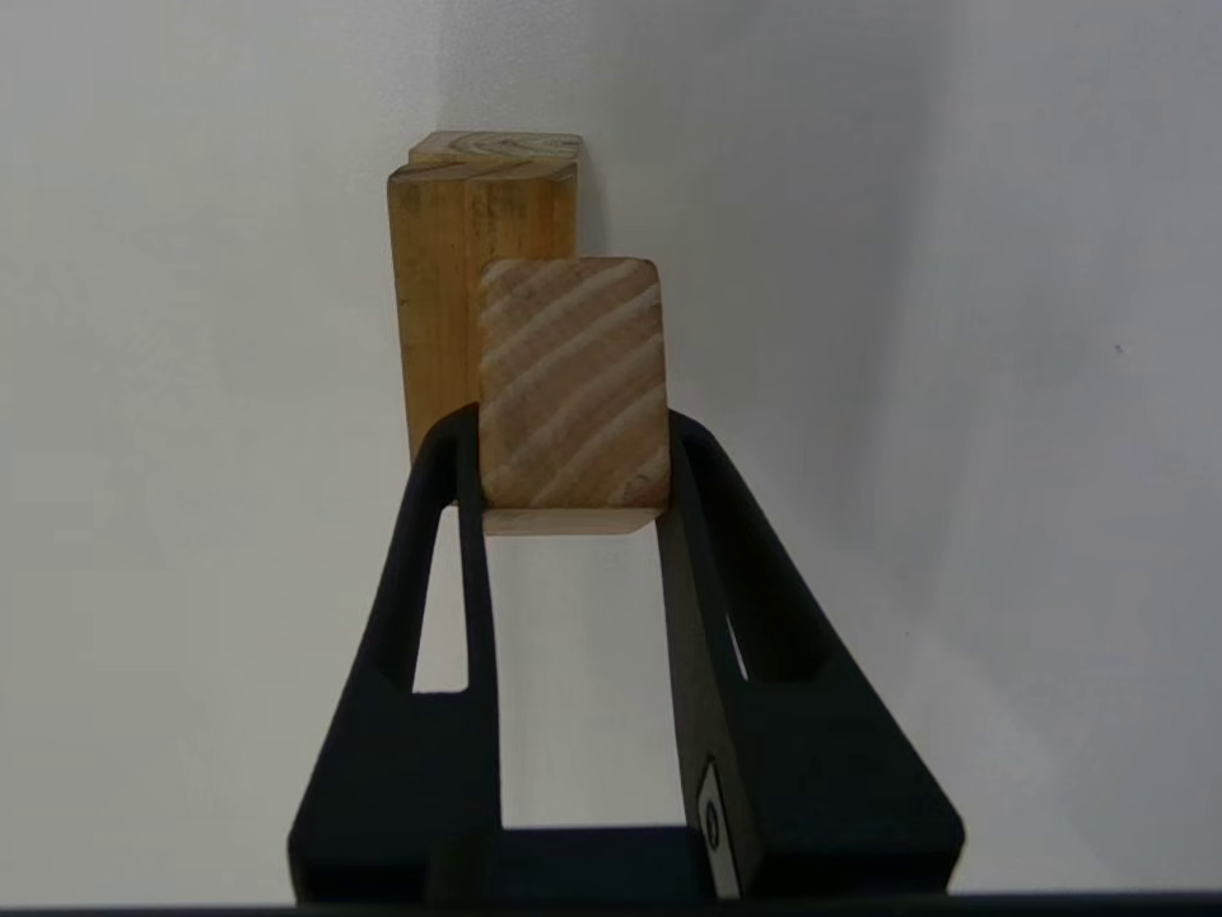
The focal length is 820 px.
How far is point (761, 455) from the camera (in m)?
0.190
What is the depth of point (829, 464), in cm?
19.0
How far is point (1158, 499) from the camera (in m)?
0.187
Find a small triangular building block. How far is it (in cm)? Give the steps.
Location: (572, 375)
Edges: (481, 397), (666, 394)
Size in pixels = sqrt((666 - 481)^2 + (397 - 394)^2) = 185 px
True size: about 2.4 cm
Depth = focal length * true size / size in pixels = 820 * 2.4 / 185 = 10.6 cm
